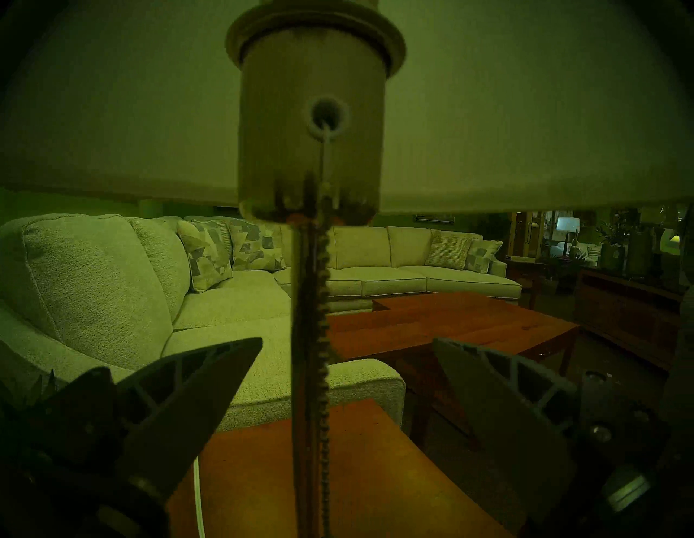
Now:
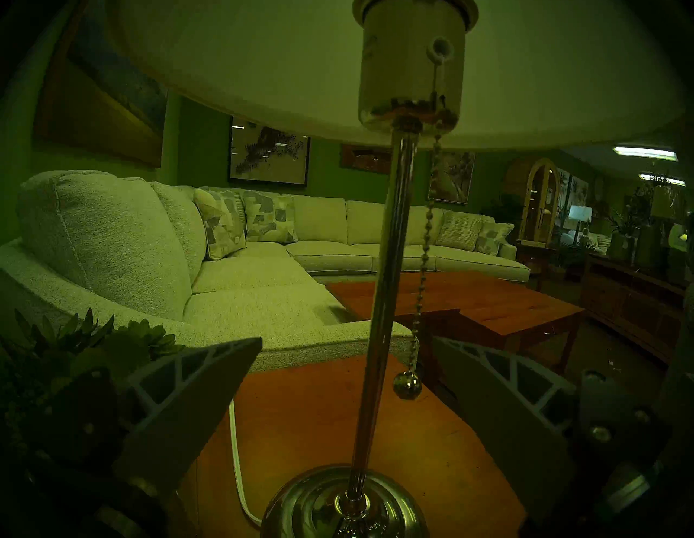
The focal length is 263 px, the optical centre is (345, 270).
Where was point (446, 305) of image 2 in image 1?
[435, 336]
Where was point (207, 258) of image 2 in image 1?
[192, 291]
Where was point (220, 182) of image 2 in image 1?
[206, 211]
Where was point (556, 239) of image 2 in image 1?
[546, 251]
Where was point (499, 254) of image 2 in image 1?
[489, 271]
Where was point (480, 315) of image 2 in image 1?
[472, 340]
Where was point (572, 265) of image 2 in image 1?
[563, 278]
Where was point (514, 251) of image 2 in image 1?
[505, 268]
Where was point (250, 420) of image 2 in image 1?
[217, 488]
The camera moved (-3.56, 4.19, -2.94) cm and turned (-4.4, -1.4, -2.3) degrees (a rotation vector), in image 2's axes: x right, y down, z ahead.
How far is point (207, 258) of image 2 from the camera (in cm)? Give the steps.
Match in image 1: (192, 291)
Lens distortion: too large to triangulate
Depth ≈ 155.2 cm
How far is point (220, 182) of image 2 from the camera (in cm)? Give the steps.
Match in image 1: (206, 211)
Lens distortion: small
Corrected for the turn = (206, 211) rotated by (4.4, 1.4, 2.3) degrees = (214, 185)
Parallax in x = 214 - 220 = -6 px, too small to triangulate
Depth ≈ 235.6 cm
